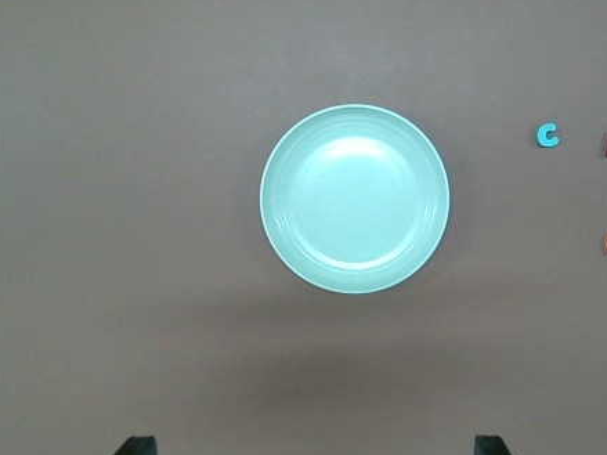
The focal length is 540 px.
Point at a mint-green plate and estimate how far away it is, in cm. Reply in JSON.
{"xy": [354, 183], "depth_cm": 57.4}
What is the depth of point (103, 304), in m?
0.597
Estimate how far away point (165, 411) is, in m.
0.615
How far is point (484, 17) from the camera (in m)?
0.558
